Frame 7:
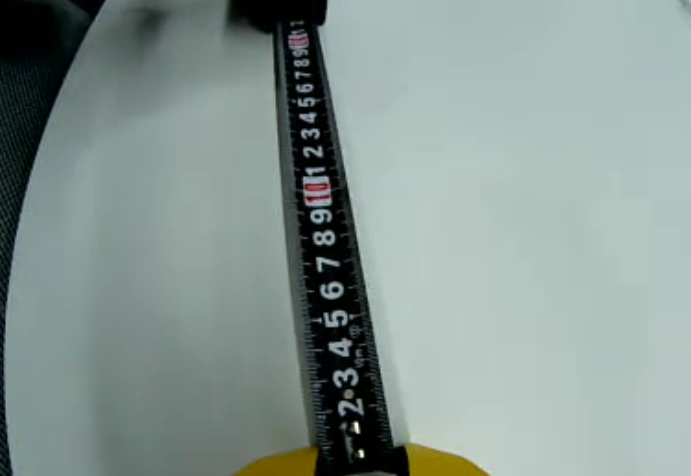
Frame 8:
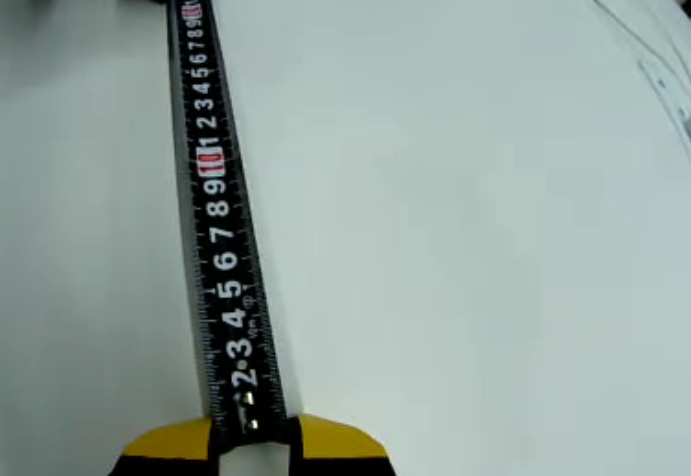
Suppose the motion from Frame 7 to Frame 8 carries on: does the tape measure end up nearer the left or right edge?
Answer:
left
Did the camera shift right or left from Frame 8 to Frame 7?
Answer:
left
